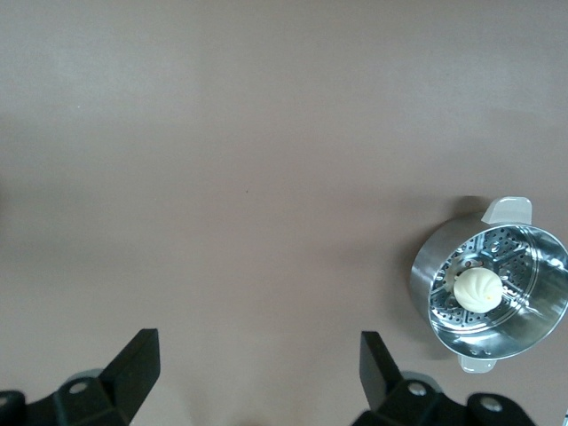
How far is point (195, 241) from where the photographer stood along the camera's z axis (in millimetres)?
574

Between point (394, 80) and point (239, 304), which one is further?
point (239, 304)

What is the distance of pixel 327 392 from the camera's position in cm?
66.7

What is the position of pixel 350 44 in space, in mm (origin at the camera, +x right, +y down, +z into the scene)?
(95, -251, 506)

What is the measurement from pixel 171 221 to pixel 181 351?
250mm

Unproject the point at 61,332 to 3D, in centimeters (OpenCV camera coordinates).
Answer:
(-40.0, 21.1, 60.6)

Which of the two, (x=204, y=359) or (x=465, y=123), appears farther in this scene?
(x=204, y=359)

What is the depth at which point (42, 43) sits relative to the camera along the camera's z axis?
0.486m

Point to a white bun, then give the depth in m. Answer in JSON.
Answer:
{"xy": [479, 288], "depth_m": 0.569}

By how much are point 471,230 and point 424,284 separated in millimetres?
111

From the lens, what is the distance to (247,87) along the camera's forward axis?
0.514m

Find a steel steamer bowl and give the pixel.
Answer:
(434, 292)

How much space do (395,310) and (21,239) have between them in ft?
2.141

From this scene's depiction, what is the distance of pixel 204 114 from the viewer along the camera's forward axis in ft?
1.710

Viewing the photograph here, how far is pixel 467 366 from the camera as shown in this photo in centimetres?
58.6

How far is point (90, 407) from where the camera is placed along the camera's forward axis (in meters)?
0.097

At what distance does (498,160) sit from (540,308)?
265 mm

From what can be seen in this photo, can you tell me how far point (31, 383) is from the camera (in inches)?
24.80
